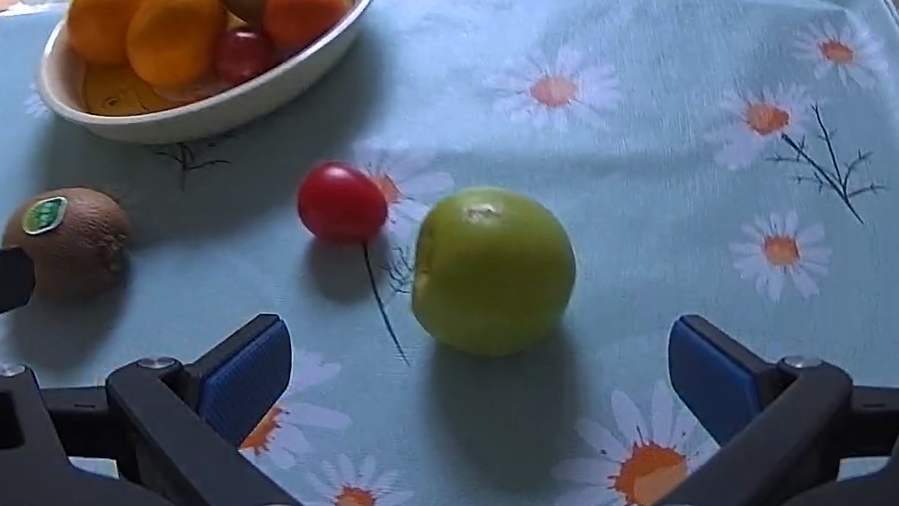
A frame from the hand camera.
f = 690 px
**Question:** Turn the picture upside down. Is the green apple at pixel (493, 258) now to the right or left of the red tomato at pixel (340, 205)?
**Answer:** Left

**Question:** From the camera's view, the space between the green apple at pixel (493, 258) and the red tomato at pixel (340, 205) lies on which side of the green apple at pixel (493, 258), left or right?
**Answer:** Left

**Question:** Suppose the picture is rotated 270 degrees clockwise. Is the daisy-print cloth at pixel (743, 151) then in the top or bottom half?
**Answer:** Top

